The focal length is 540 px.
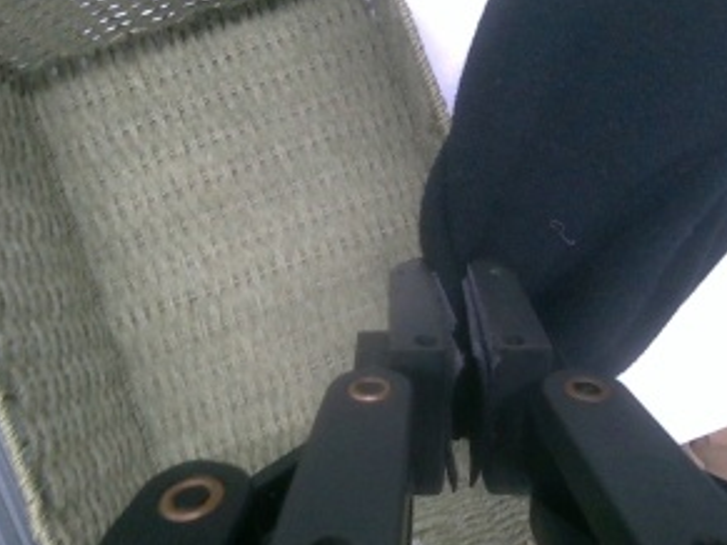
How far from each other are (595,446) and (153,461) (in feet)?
1.255

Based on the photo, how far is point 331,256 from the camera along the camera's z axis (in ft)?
1.259

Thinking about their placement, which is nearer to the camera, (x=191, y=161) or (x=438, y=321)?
(x=438, y=321)

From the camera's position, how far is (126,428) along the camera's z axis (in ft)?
1.199

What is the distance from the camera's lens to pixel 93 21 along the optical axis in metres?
0.361

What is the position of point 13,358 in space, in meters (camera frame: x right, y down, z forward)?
(-0.181, 0.045, 0.291)

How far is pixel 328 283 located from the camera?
15.09 inches

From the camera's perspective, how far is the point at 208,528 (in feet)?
0.181

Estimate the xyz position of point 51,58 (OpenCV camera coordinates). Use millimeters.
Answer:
(-215, -147, 384)

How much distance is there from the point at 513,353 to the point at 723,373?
0.398 meters

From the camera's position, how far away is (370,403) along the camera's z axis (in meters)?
0.071

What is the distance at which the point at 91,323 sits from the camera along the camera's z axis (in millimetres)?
366

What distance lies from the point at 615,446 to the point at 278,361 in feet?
1.109

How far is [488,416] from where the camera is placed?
8.1 cm

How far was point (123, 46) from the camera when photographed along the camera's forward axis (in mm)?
389

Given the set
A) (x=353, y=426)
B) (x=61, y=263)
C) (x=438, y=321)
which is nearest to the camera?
(x=353, y=426)

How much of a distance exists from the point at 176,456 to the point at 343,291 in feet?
0.537

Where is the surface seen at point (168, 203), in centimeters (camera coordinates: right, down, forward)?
(-13.6, -4.8, 38.8)

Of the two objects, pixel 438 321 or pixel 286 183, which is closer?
pixel 438 321

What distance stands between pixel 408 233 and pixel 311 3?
17.8 cm

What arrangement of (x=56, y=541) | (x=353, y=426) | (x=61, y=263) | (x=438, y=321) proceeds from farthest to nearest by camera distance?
(x=61, y=263) → (x=56, y=541) → (x=438, y=321) → (x=353, y=426)
